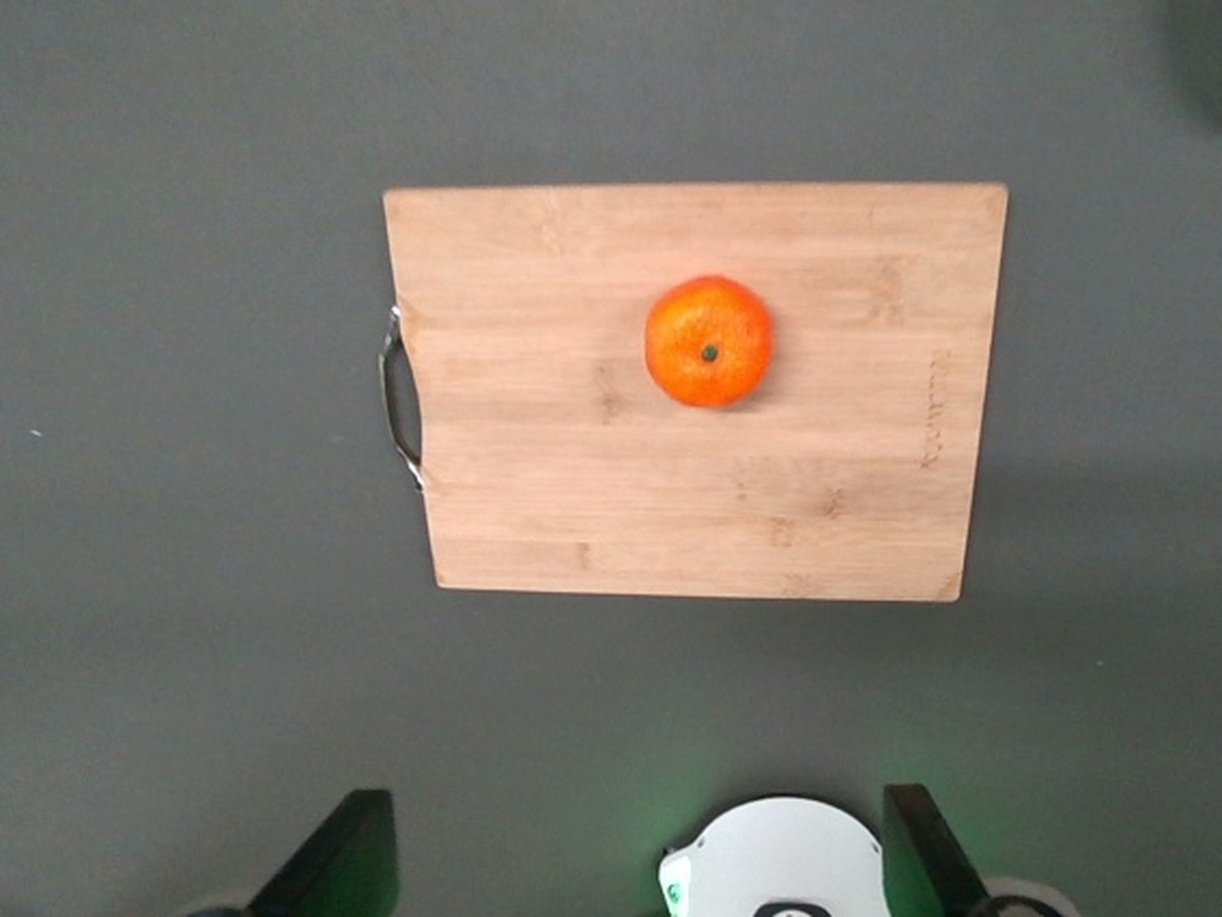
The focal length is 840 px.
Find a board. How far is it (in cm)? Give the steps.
Location: (581, 476)
Endpoints: (418, 392), (984, 392)
Size in pixels = 984 - 418 = 566 px
Real size: about 32.4 cm
Depth = focal length * real size / size in pixels = 840 * 32.4 / 566 = 48.1 cm
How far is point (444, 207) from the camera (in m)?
0.45
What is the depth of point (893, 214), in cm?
43.2
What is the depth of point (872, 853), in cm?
58.1
